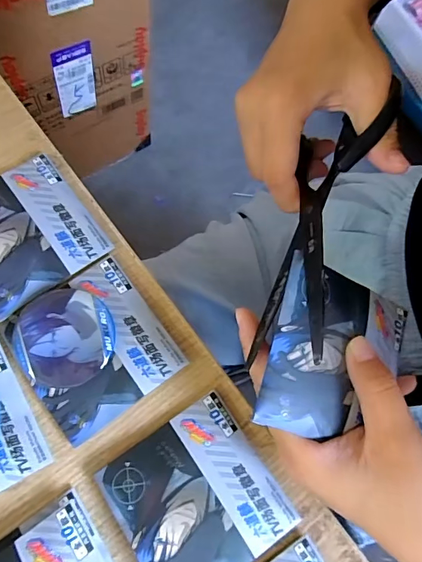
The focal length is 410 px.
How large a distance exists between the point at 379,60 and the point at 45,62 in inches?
24.78

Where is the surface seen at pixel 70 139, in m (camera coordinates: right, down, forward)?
(-0.315, -0.316, 0.884)

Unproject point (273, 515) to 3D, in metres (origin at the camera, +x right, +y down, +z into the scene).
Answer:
(0.032, 0.127, 0.232)

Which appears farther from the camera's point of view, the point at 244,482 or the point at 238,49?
the point at 238,49

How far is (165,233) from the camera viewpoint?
1.052 m

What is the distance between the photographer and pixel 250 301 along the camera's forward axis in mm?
391

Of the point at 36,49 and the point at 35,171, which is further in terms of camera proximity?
the point at 36,49

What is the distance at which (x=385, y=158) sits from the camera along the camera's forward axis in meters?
0.218

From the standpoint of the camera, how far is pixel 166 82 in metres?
1.153

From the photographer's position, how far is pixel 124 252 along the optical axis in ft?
0.870

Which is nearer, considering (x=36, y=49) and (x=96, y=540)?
(x=96, y=540)

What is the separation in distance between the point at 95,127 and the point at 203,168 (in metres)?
0.309

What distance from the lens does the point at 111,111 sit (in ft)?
2.856

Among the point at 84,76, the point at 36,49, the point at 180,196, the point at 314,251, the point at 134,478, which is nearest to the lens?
the point at 314,251

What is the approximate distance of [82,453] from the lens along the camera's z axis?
0.233m

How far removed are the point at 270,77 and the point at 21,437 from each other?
238mm

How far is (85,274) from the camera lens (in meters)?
0.254

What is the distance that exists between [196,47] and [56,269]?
3.774 feet

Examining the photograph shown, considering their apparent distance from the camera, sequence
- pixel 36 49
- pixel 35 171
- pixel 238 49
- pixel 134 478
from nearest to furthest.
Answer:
pixel 134 478, pixel 35 171, pixel 36 49, pixel 238 49

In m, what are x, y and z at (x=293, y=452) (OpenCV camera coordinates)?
(0.037, 0.079, 0.199)

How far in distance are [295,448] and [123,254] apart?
15.1 cm

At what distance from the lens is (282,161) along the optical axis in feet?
0.740

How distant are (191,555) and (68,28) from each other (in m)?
0.731
